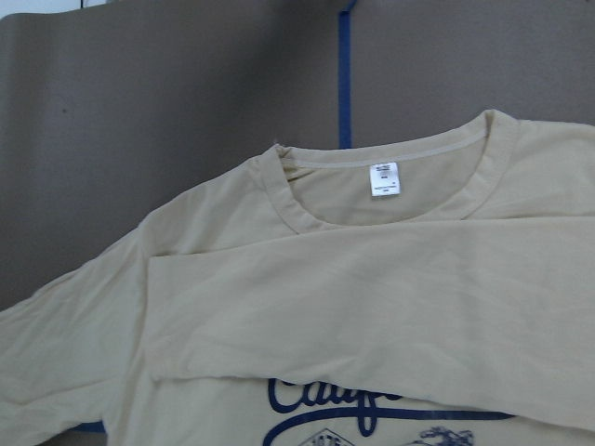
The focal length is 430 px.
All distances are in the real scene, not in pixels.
Input: Find the distance between point (492, 263) and point (360, 333). Answer in a sentence.
Output: Point (492, 263) and point (360, 333) sit about 10.5 centimetres from each other.
Input: Find the distance between point (238, 181) and point (428, 14). Answer in a sentence.
Output: Point (238, 181) and point (428, 14) sit about 20.7 centimetres from each other.
Input: Find the distance between point (104, 381) and point (342, 190). Answer in a sentence.
Output: Point (104, 381) and point (342, 190) sit about 24.7 centimetres from each other.
Input: So how far away from us is point (205, 20) in this picture? Answer in a sentence.
Output: The depth at point (205, 20) is 40.3 centimetres.
Input: Point (360, 333) is less than 57 centimetres from camera, true?
Output: yes
Input: Depth reading at point (104, 381)? Answer in a sentence.
Output: Looking through the camera, point (104, 381) is about 34.9 centimetres away.
Input: Is point (492, 263) further away from the camera than point (428, 14)?
Output: no
Input: Distance of point (238, 181) from the lens? Answer in a sentence.
Output: Point (238, 181) sits 35.9 centimetres from the camera.
